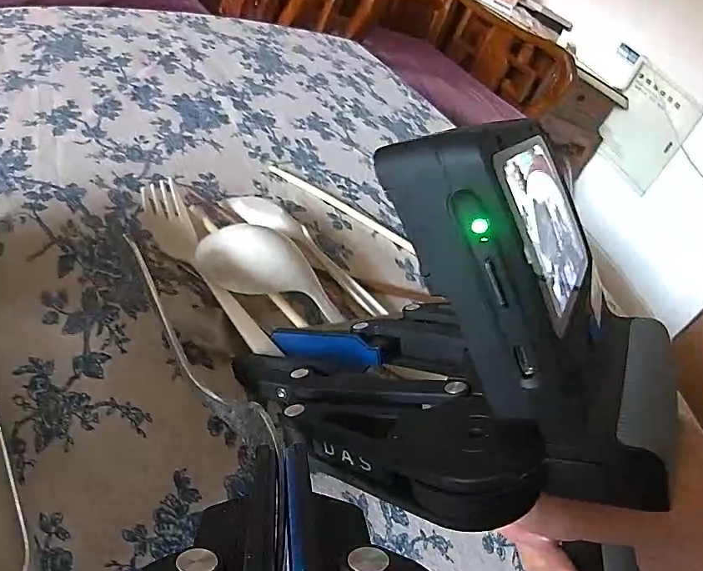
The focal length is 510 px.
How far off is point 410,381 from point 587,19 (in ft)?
6.689

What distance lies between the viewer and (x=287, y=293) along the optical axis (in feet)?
0.887

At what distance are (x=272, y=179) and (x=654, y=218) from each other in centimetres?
169.4

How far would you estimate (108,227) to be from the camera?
0.269 metres

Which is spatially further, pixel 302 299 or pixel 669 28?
pixel 669 28

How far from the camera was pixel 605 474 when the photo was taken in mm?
113

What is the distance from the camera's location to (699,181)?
144.1 centimetres

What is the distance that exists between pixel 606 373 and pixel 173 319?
196 millimetres

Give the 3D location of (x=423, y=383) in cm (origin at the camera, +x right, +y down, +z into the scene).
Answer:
(2.4, 3.2, 16.8)

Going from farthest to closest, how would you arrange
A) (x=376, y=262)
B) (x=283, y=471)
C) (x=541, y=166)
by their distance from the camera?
(x=376, y=262) → (x=541, y=166) → (x=283, y=471)

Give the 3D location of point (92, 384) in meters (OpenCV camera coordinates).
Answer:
(-0.112, 0.042, 0.200)

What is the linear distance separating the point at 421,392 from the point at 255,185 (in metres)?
0.238

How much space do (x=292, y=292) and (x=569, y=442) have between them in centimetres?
17.8

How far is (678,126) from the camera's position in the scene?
1464 mm

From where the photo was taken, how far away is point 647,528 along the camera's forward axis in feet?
0.383

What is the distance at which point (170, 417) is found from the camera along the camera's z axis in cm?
20.7

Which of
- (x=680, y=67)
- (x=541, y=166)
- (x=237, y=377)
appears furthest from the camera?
(x=680, y=67)

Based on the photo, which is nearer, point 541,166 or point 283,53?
point 541,166

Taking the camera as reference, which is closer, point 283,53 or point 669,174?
point 283,53

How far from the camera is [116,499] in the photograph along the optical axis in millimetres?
171

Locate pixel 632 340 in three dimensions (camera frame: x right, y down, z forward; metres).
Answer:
(0.093, 0.016, 0.150)

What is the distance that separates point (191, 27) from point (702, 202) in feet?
5.417

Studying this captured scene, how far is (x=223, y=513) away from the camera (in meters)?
0.091
